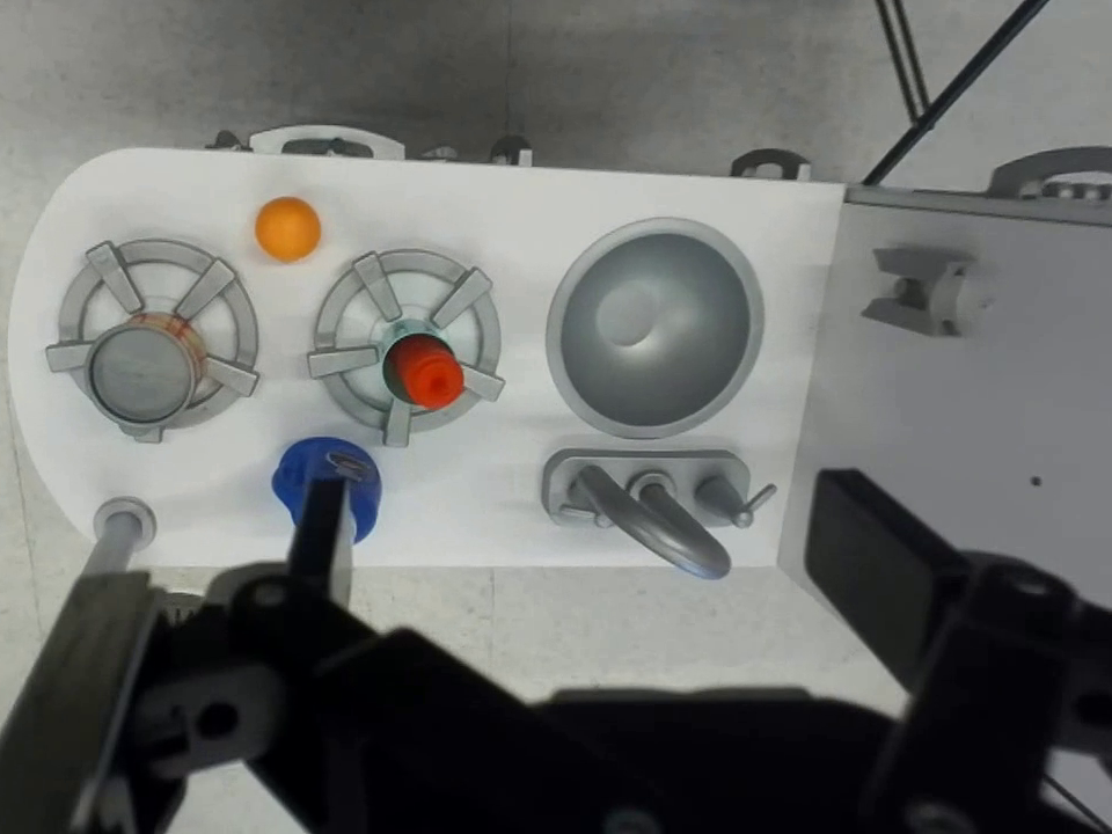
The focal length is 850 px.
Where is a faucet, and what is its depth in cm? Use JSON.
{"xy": [668, 533], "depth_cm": 54.4}
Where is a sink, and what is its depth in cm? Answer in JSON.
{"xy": [658, 329], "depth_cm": 64.2}
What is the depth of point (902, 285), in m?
0.53
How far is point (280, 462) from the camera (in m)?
0.63
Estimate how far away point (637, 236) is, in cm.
61.0
